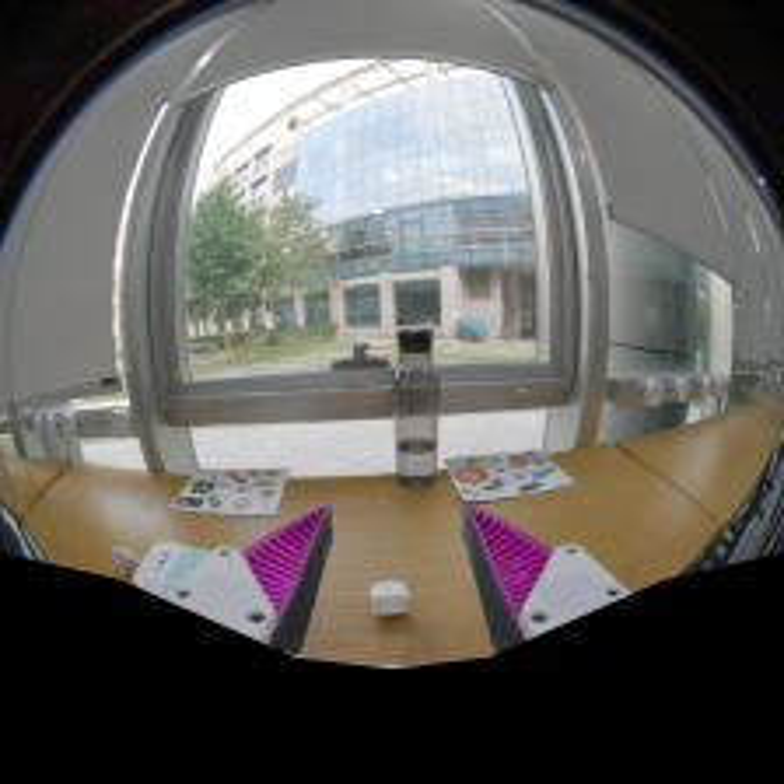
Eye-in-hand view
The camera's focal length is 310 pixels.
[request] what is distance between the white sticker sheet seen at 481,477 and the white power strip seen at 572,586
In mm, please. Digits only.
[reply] 451
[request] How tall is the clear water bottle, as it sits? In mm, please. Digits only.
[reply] 245
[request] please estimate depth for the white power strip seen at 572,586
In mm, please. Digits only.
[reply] 68
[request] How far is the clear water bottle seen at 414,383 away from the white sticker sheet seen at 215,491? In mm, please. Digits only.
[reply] 398
